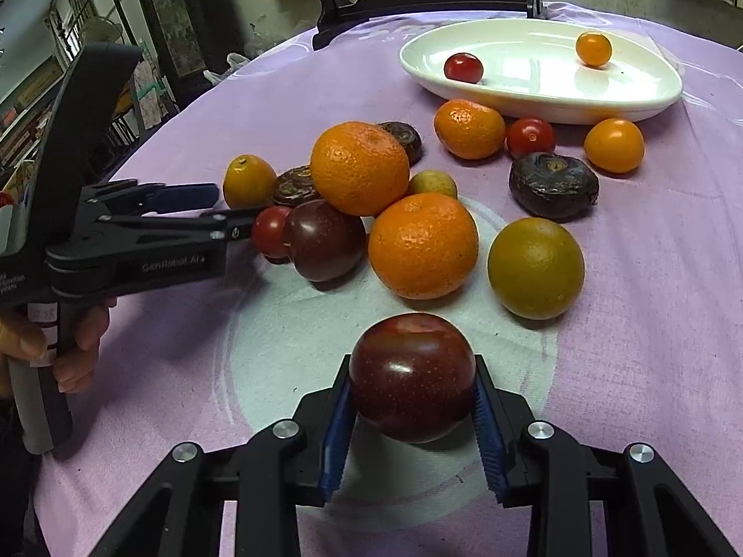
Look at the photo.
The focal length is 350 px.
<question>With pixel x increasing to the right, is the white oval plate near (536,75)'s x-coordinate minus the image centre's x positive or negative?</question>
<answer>Positive</answer>
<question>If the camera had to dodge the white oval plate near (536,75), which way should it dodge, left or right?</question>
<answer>Left</answer>
